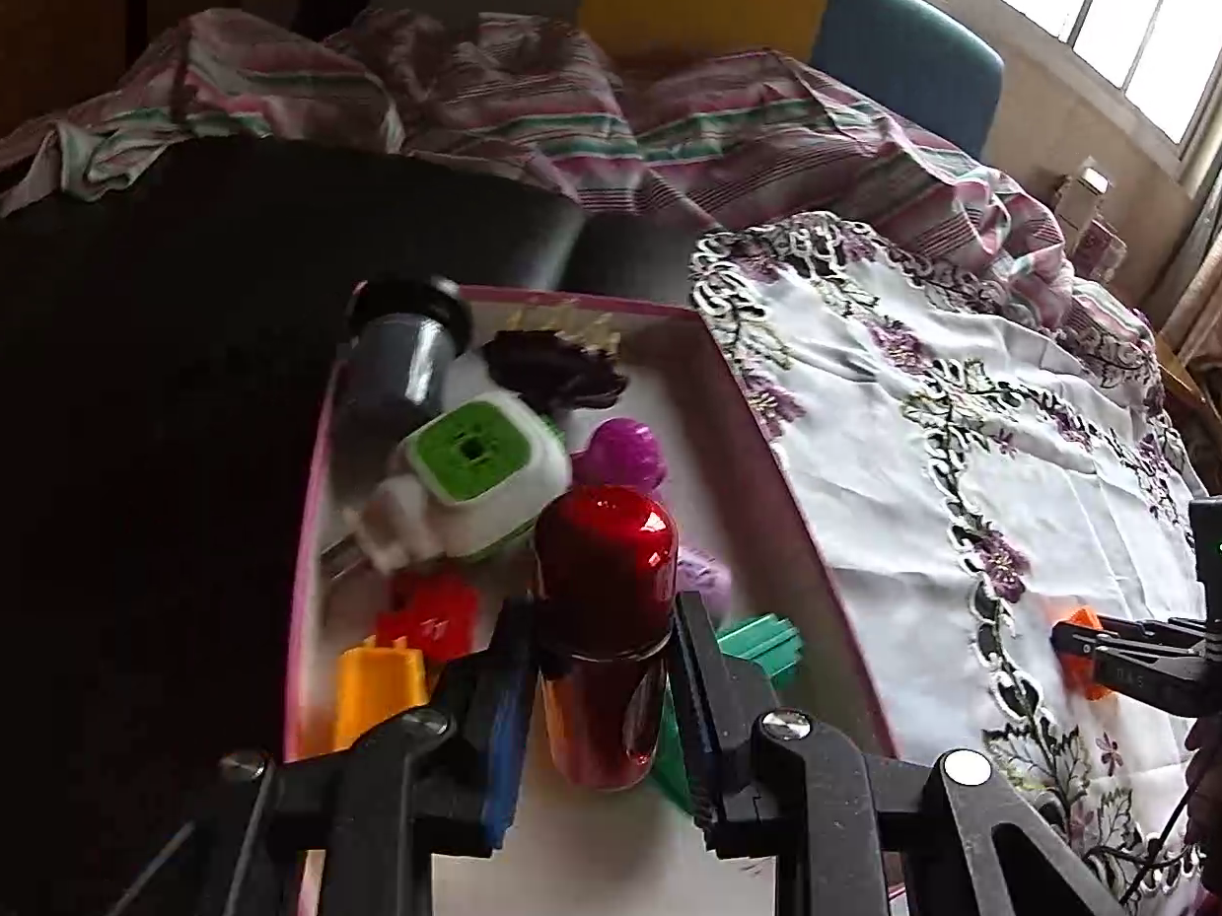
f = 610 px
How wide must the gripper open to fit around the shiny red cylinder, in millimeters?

Approximately 22 mm

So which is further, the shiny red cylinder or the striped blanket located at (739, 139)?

The striped blanket

